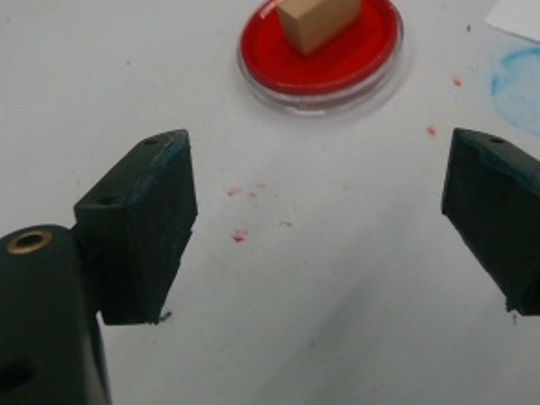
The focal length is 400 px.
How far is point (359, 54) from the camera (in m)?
0.181
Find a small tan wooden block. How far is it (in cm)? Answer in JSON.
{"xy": [320, 10], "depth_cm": 17.0}
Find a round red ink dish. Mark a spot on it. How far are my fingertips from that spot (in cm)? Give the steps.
Where the fingertips would meet: pixel (317, 165), depth ≈ 10.8 cm
Round red ink dish: pixel (324, 82), depth ≈ 17.6 cm
Ahead = object depth - fingertip depth = 17.6 - 10.8 = 6.8 cm
Right of the fingertips ≈ 0.6 cm
Down from the fingertips ≈ -4.0 cm
Straight-line distance = √(ahead² + right² + down²) = √(6.8² + 0.6² + (-4.0)²) = 7.9 cm
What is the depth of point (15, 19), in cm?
27.5
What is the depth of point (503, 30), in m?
0.189
